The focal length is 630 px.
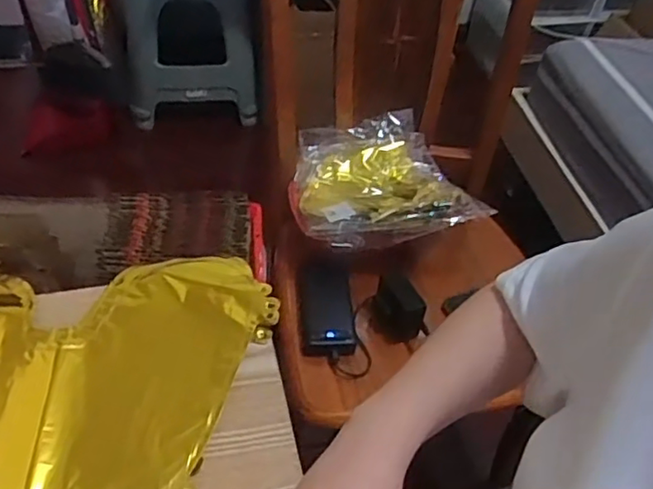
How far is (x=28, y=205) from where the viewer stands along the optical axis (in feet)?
2.935

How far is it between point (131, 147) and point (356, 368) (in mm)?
1409

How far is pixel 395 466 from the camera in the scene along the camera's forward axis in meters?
0.380

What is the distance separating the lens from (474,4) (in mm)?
2566

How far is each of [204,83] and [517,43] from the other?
103.6 cm

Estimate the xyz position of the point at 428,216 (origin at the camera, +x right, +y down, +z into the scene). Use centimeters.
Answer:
(15.5, -4.2, 96.5)

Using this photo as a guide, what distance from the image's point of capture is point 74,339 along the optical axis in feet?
1.584

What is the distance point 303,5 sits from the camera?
1.846 m

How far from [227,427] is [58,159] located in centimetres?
178.5

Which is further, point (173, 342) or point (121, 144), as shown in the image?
point (121, 144)

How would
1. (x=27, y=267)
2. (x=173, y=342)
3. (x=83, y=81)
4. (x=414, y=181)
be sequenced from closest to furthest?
(x=173, y=342) → (x=27, y=267) → (x=414, y=181) → (x=83, y=81)

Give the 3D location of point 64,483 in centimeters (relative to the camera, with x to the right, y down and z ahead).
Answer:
(-17.0, 15.5, 41.0)

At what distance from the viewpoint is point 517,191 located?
1.953 m

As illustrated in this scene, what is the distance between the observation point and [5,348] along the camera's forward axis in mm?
474

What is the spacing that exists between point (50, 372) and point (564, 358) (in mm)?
354

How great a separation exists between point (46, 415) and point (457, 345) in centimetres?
29.2

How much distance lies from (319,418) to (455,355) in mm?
430

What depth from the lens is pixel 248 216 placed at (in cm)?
95.0

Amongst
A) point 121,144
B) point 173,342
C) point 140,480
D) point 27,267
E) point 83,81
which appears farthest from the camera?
point 121,144

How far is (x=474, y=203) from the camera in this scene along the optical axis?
98.5 cm

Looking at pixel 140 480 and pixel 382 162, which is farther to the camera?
pixel 382 162

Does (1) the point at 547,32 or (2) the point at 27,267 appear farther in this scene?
(1) the point at 547,32

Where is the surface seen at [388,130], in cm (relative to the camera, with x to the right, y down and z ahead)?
(10.7, -19.7, 109.0)
